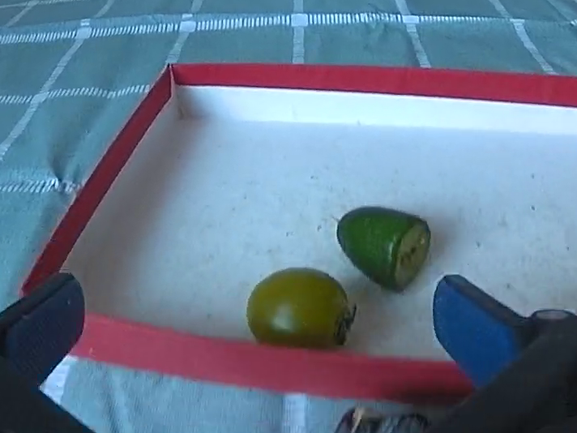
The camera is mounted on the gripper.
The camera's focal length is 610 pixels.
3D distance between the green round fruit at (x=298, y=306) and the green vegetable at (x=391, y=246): 5 centimetres
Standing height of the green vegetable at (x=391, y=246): 3 centimetres
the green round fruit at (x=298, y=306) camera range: 19 centimetres
